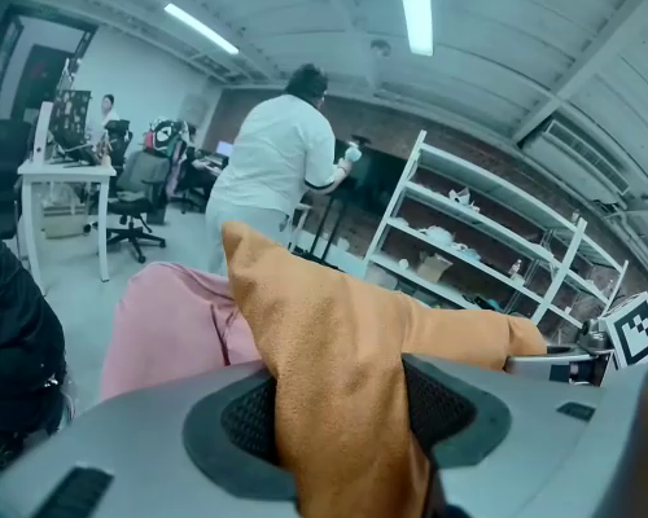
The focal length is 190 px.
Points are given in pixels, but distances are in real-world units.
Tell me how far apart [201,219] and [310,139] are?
277.3 centimetres

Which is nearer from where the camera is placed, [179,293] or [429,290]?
[179,293]

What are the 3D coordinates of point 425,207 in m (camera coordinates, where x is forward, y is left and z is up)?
(2.212, -1.265, 0.653)

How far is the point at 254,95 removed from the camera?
3126 mm

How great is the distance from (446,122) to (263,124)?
2508 mm

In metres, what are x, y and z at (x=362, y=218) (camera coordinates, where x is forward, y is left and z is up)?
(2.606, -0.517, 0.563)

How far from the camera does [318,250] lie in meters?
2.744

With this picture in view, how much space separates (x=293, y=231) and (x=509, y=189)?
108.24 inches

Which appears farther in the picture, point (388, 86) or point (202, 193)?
point (202, 193)

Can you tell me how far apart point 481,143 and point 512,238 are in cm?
139.0

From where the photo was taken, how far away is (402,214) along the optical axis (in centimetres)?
234.2

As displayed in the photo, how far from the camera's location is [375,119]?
2.341 meters

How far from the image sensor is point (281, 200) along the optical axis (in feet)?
2.454

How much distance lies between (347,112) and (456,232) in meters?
2.306

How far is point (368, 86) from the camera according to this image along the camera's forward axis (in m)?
2.240

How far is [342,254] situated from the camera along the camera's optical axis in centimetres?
277.9

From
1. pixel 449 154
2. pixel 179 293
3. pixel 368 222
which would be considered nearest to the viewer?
pixel 179 293

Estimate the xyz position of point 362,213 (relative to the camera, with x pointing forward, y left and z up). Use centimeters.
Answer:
(259.6, -51.5, 63.4)

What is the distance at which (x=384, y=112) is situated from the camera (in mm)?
2274

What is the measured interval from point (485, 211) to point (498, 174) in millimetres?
546

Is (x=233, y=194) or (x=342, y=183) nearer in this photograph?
(x=233, y=194)

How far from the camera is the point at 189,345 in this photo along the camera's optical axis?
177 mm

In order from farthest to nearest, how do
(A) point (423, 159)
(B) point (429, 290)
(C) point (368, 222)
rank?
(C) point (368, 222) > (B) point (429, 290) > (A) point (423, 159)
